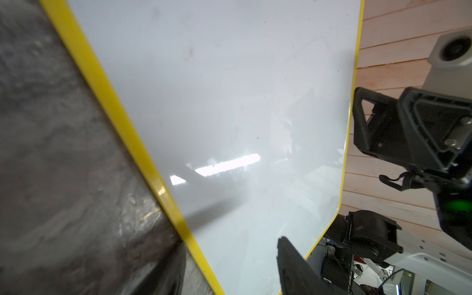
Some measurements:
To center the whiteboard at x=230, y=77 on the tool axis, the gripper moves 0.1cm to the left and 8.1cm up.
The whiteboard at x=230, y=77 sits 8.7cm from the gripper's fingertips.
